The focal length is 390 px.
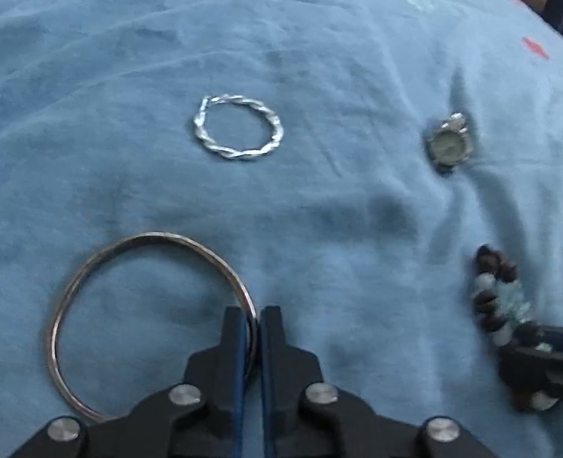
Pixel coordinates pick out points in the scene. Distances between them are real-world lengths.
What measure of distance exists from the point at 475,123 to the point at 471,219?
8.3cm

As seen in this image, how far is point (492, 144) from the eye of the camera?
214mm

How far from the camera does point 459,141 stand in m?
0.200

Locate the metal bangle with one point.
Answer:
(106, 265)

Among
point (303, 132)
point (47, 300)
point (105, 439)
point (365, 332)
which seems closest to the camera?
point (105, 439)

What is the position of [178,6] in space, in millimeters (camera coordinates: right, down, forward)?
(-63, -141, 213)

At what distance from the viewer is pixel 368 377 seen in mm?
126

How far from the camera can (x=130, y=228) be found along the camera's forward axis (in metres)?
0.133

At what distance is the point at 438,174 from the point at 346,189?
5.8cm

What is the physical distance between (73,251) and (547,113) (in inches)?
14.19

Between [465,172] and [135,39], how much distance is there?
193mm

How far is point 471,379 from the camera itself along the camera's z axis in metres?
0.135

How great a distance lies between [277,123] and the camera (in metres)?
0.176

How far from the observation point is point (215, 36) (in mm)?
202

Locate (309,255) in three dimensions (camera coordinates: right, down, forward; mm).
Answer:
(10, 10, 145)

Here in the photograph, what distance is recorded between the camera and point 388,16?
285 mm

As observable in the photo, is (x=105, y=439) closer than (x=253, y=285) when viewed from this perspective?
Yes

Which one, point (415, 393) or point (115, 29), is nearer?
point (415, 393)
